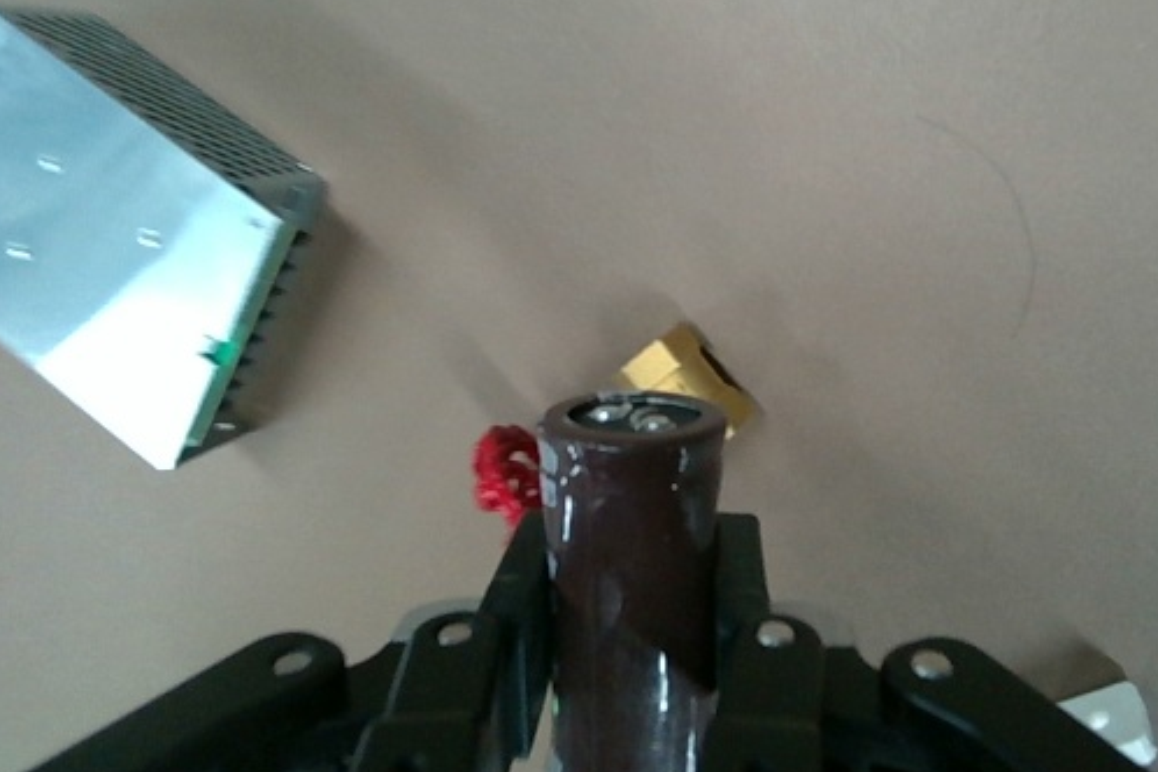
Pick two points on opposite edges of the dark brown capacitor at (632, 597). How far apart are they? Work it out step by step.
Actual size ~ 2.4 cm
Edges: (554, 597), (715, 597)
Size in pixels = 715 - 554 = 161 px
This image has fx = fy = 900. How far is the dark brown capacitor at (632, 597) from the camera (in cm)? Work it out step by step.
Depth = focal length * actual size / size in pixels = 900 * 2.4 / 161 = 13.4 cm
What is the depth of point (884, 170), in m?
0.247
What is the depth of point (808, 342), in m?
0.261
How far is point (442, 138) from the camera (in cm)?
28.1
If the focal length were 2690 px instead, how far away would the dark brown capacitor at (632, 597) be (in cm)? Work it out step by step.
Depth = focal length * actual size / size in pixels = 2690 * 2.4 / 161 = 40.1 cm
